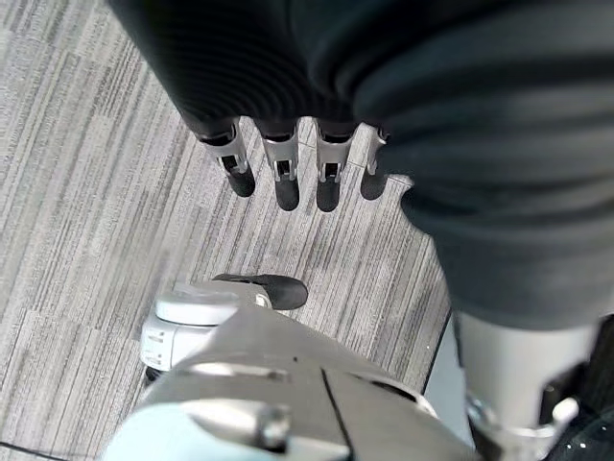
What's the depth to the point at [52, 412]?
Approximately 52.2 centimeters.

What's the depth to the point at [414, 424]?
Approximately 8.9 centimeters.

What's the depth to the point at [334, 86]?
Approximately 6.5 centimeters.

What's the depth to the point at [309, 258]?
Approximately 55.3 centimeters.

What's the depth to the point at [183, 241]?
Approximately 53.8 centimeters.

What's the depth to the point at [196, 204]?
Approximately 53.8 centimeters.

